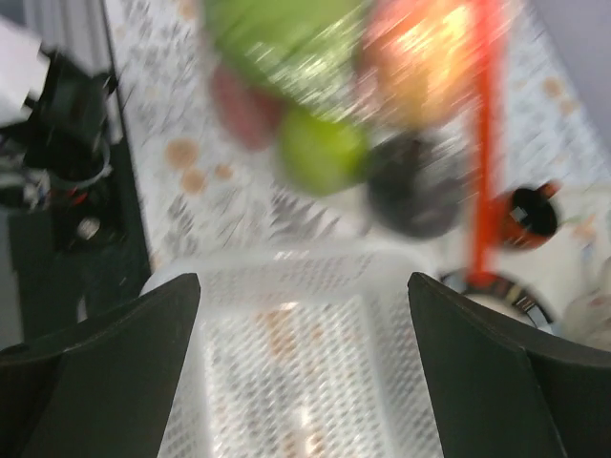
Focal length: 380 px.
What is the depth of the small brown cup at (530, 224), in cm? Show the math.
Real size ≈ 8.0 cm
Endpoints: (527, 187), (532, 248)
Apparent size = √((532 − 527)² + (248 − 187)²) = 61 px
Distance = focal length × real size ÷ apparent size = 380 × 8.0 ÷ 61 = 49.8 cm
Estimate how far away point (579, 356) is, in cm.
6.7
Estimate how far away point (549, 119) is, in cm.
59.9
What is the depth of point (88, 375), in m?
0.074
